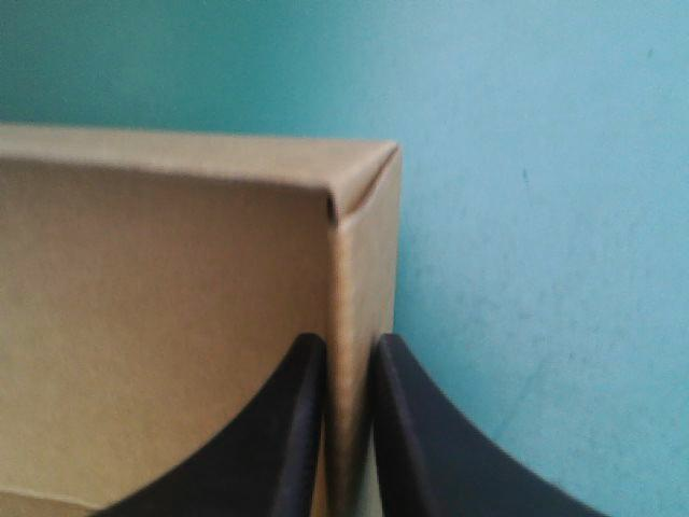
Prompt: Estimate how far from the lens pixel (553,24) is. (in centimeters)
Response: I'd estimate 25.4 centimeters.

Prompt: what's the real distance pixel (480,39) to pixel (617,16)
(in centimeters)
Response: I'd say 6.3 centimeters.

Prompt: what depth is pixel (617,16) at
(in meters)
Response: Roughly 0.251 meters.

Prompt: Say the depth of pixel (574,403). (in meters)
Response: Around 0.225 meters.

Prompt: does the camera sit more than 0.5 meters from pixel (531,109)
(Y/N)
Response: N

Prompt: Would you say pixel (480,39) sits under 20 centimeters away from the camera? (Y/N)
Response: N

